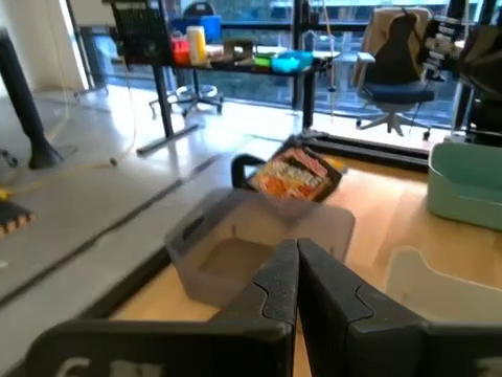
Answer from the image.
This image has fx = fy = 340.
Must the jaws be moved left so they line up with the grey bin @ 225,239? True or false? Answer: True
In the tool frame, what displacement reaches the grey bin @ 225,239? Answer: Left 6.6 cm / down 18.1 cm / forward 35.1 cm
